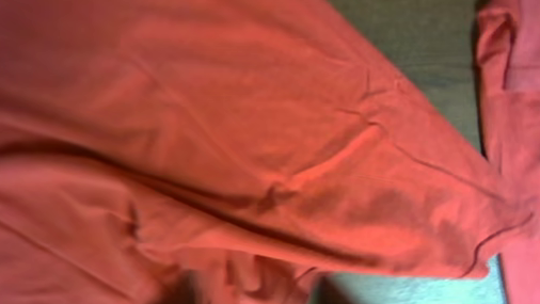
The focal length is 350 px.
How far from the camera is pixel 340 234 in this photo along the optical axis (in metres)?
0.283

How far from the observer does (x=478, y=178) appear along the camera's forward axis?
0.931ft

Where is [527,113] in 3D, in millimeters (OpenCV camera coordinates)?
(202, -30, 280)

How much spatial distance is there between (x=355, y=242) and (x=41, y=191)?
0.264 metres

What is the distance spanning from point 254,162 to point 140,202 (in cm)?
10.0

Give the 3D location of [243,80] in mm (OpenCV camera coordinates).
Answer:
(-21, -56, 273)

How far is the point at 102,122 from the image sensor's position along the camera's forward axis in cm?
27.5

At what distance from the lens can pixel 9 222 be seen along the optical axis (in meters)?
0.279

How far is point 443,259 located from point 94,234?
0.290 meters

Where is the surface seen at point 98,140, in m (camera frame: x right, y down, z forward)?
(-0.140, -0.010, 0.276)

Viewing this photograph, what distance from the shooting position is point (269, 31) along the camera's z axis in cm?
27.1

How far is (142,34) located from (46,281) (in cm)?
22.3

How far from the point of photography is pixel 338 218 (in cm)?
28.2

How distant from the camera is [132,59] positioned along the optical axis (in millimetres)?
271

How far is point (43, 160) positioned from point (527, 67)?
0.389m

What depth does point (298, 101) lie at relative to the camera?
0.275m

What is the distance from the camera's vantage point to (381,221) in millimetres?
283

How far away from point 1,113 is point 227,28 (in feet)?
0.650
